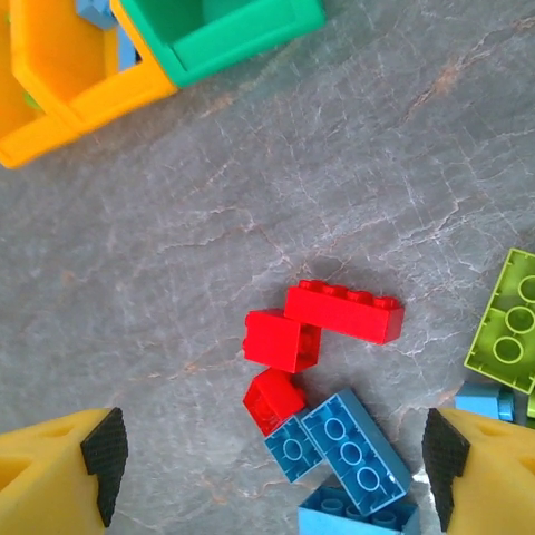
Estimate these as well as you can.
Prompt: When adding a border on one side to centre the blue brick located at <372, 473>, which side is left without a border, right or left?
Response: left

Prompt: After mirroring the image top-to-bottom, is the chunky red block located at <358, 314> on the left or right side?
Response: right

